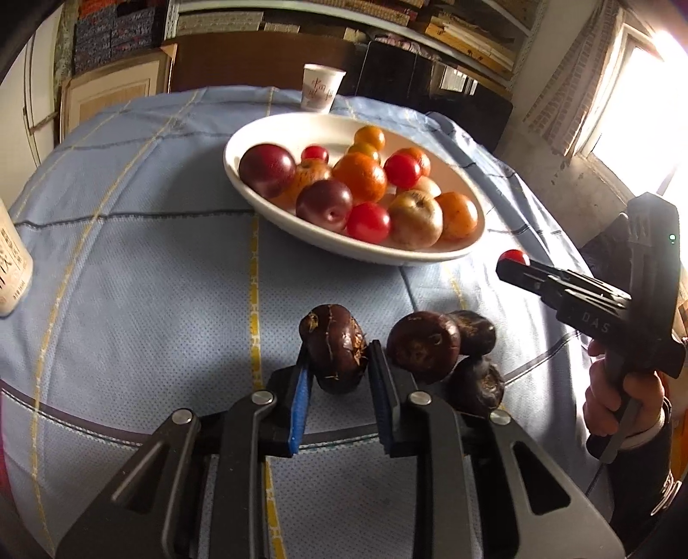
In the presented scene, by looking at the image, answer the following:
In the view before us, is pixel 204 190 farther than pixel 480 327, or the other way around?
pixel 204 190

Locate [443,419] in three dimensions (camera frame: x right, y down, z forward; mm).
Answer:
(29, 38, 63)

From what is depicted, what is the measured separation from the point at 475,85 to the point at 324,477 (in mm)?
1616

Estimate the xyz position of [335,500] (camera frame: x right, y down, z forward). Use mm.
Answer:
(-2, 104, 95)

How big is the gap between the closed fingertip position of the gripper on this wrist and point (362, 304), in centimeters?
4.8

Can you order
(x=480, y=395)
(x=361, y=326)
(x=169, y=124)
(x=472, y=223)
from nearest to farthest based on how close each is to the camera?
(x=480, y=395), (x=361, y=326), (x=472, y=223), (x=169, y=124)

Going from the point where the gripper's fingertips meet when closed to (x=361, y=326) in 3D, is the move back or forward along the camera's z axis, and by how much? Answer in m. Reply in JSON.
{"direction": "forward", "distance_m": 0.031}

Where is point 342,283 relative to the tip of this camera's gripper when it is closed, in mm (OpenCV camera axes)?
(2, -35, 47)

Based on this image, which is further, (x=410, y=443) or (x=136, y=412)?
(x=136, y=412)

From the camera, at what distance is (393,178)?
209mm

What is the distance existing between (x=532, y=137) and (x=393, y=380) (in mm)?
1728

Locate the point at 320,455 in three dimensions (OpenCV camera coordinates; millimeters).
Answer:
(-10, 84, 110)

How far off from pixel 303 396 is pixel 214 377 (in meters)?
0.07

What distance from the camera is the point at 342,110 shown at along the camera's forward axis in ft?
1.37

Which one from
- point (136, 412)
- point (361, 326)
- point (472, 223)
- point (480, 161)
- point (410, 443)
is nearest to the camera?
point (410, 443)

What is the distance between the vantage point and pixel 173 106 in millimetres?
321

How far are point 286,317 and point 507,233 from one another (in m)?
0.30

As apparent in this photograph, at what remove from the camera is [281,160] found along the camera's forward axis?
15.9 cm

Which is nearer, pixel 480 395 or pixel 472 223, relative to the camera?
pixel 480 395

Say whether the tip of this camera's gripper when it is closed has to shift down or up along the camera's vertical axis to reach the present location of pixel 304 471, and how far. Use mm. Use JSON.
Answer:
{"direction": "down", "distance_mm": 55}

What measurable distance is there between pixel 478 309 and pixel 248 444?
0.20 m

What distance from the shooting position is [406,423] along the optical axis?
6.8 cm

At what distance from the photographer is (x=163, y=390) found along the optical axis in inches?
4.17

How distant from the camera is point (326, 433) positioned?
11.7 centimetres

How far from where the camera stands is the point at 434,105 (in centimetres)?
105.9

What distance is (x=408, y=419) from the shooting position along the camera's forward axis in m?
0.07

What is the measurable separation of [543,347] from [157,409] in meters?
0.30
